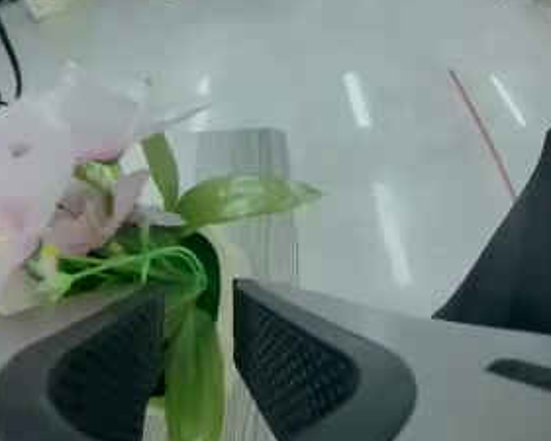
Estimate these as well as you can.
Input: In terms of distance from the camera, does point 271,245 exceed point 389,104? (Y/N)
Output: N
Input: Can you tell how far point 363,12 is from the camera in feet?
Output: The camera is 5.1 ft from point 363,12.
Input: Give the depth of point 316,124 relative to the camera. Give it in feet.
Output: Depth: 4.1 ft.
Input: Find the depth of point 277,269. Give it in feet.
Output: Maybe 0.8 ft.
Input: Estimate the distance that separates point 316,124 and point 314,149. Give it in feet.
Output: It's about 0.4 ft.
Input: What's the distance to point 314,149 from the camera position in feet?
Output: It's about 3.9 ft away.
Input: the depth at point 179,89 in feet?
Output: Around 4.3 ft.
